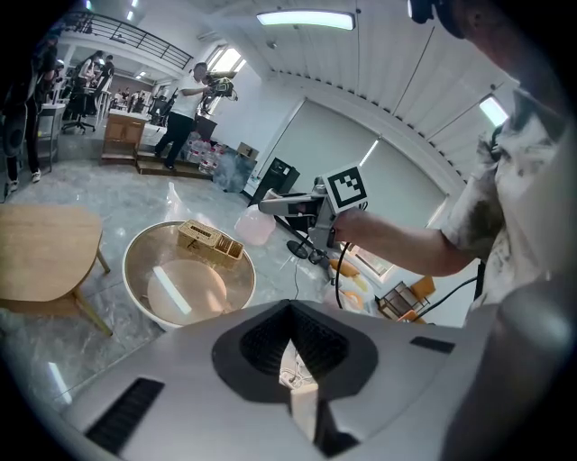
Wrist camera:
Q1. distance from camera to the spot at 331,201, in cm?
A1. 20.7 centimeters

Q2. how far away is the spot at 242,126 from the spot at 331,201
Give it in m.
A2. 3.798 meters

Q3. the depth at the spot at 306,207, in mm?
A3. 235 millimeters

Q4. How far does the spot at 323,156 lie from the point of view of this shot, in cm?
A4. 244.3 centimeters

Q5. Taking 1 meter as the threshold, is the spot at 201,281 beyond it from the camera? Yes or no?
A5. no

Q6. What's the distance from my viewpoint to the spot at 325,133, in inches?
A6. 92.4 inches

